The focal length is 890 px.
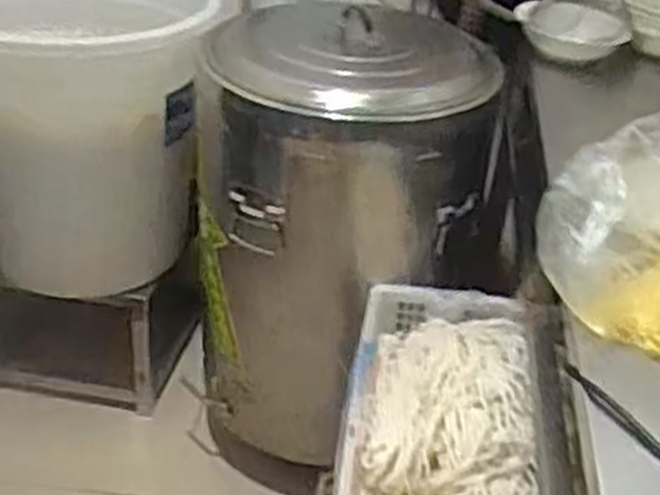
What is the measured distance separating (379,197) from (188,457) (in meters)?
0.726

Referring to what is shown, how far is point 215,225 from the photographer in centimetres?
148.1

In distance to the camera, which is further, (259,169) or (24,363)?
(24,363)

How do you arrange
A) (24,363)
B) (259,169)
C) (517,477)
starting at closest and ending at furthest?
(517,477) → (259,169) → (24,363)

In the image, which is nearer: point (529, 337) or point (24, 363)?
point (529, 337)

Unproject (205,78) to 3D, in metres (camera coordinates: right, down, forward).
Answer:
(-0.187, -0.255, 1.349)

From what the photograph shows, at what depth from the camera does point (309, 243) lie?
4.468ft

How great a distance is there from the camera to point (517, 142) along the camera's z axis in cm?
167.5

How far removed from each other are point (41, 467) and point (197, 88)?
83.8 cm

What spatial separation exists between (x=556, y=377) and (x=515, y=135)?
2.228 feet

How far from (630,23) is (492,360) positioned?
0.588m

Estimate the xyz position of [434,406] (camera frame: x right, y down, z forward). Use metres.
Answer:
(0.138, 0.208, 1.174)

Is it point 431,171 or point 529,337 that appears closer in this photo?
point 529,337

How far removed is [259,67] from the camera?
1.353m

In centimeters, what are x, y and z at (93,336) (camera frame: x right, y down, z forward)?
(-48.6, 18.2, 189.7)

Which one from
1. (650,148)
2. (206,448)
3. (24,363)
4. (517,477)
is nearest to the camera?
(650,148)

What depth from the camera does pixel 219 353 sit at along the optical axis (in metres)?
1.604

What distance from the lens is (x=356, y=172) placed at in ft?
4.219

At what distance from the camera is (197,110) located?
1447 mm

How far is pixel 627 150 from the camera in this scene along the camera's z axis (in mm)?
851

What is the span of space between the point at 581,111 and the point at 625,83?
9.2cm

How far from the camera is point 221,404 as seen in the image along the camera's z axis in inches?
66.71

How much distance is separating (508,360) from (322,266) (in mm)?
346
